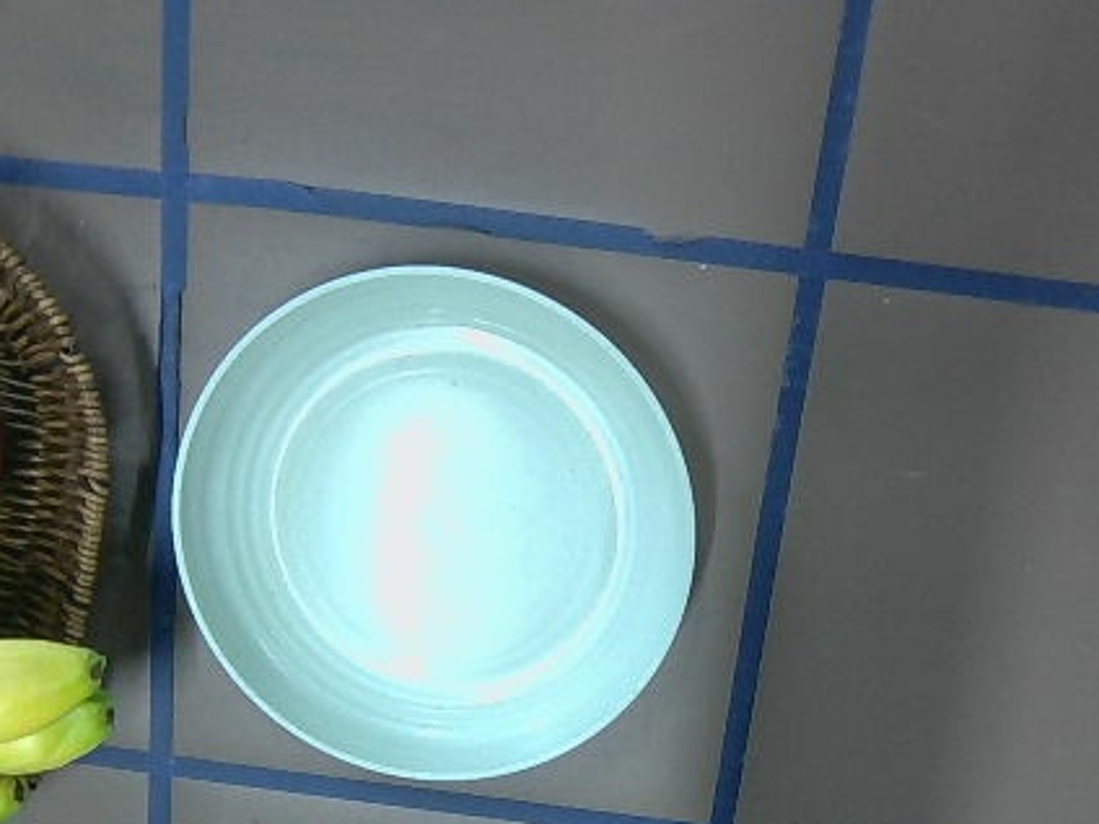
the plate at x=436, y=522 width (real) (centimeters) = 19.7
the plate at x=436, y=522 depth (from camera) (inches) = 18.5
